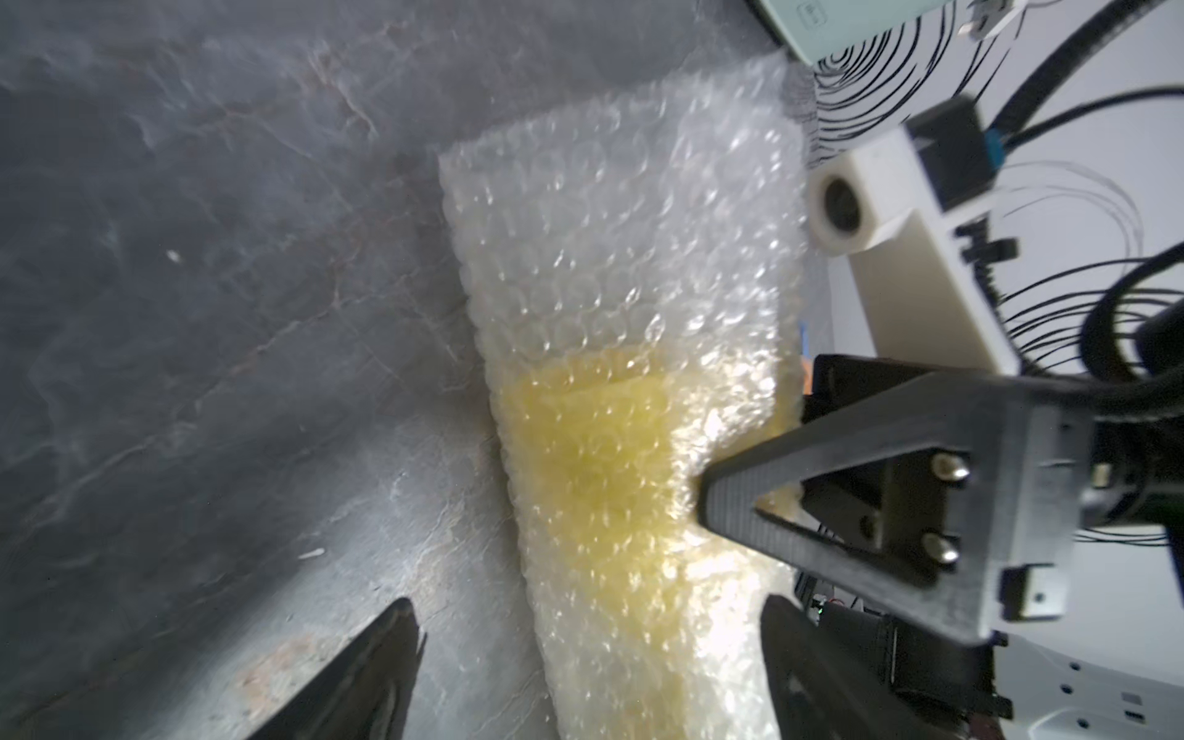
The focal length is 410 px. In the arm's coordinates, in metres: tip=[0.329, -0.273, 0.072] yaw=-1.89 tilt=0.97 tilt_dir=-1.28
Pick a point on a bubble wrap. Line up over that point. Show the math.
Bubble wrap: at (622, 209)
Spot straight below the gripper: (447, 544)
Error right in the image ≈ 0.009 m
Error up in the image ≈ 0.088 m
Image right, in the arm's axes = (cos(yaw), sin(yaw)) = (cos(-1.89), sin(-1.89)) = (-0.314, -0.949)
Image up, in the arm's axes = (-sin(yaw), cos(yaw)) = (0.949, -0.314)
Move = error right × image right + error up × image up = 0.009 × (-0.314, -0.949) + 0.088 × (0.949, -0.314) = (0.081, -0.036) m
Goal = tip + move = (0.329, -0.273) + (0.081, -0.036) = (0.410, -0.309) m
Length of the move = √(0.081² + (-0.036)²) = 0.089 m
Lined up before moving (within 0.02 m)? 0.089 ≥ 0.02, so no
